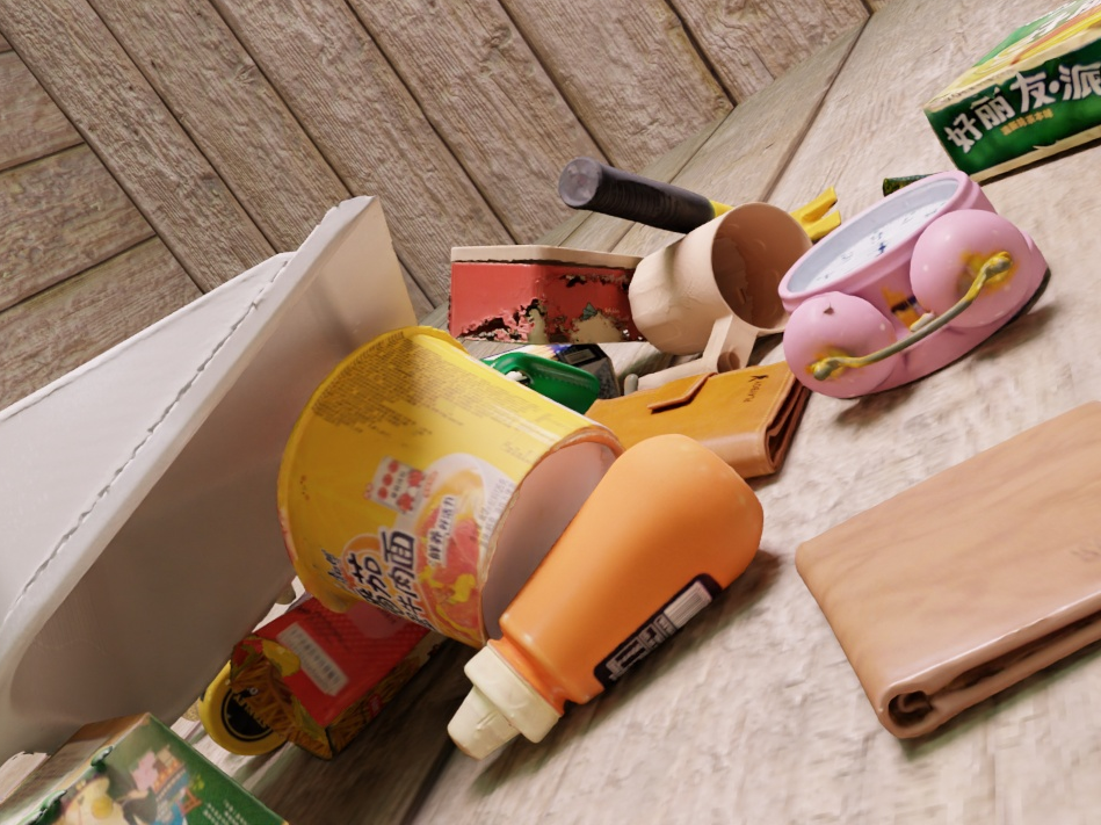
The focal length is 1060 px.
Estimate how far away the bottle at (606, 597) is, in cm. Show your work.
Edges: (731, 466), (454, 745)
Actual size across the view ≈ 15.5 cm
Size in pixels = √((731 - 454)² + (745 - 466)²) = 393 px
Depth = focal length × actual size / size in pixels = 1060 × 15.5 / 393 = 41.8 cm
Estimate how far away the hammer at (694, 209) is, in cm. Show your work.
Edges: (557, 186), (840, 221)
Actual size across the view ≈ 20.0 cm
Size in pixels = √((840 - 557)² + (221 - 186)²) = 285 px
Depth = focal length × actual size / size in pixels = 1060 × 20.0 / 285 = 74.4 cm
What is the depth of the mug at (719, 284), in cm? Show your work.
Edges: (734, 207), (733, 369)
Actual size across the view ≈ 10.7 cm
Size in pixels = √((734 - 733)² + (369 - 207)²) = 162 px
Depth = focal length × actual size / size in pixels = 1060 × 10.7 / 162 = 70.0 cm
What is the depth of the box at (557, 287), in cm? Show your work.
Edges: (450, 294), (628, 294)
Actual size across the view ≈ 12.8 cm
Size in pixels = 628 - 450 = 178 px
Depth = focal length × actual size / size in pixels = 1060 × 12.8 / 178 = 76.2 cm
